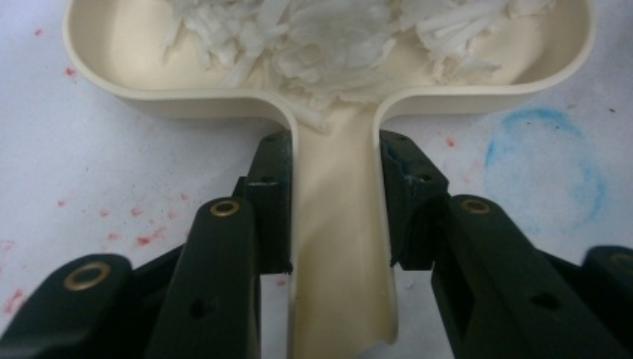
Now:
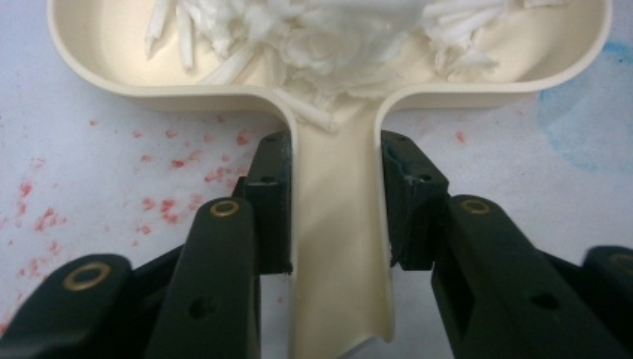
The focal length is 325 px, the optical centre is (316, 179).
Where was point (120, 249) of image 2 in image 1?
hidden
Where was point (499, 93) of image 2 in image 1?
moved
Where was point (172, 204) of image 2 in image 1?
hidden
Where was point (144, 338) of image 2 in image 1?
on the gripper
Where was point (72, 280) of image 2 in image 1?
on the gripper
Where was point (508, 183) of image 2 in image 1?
hidden
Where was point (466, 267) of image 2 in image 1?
on the gripper
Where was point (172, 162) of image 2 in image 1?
[138, 239]
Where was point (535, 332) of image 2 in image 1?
on the gripper
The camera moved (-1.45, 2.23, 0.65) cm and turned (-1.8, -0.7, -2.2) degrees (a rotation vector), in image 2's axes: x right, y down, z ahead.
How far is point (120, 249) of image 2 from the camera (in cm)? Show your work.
Match in image 1: hidden, so can't triangulate
Estimated depth ~ 11.3 cm
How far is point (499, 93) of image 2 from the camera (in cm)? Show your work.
Match in image 1: it moved, so can't triangulate
Estimated depth ~ 9.1 cm
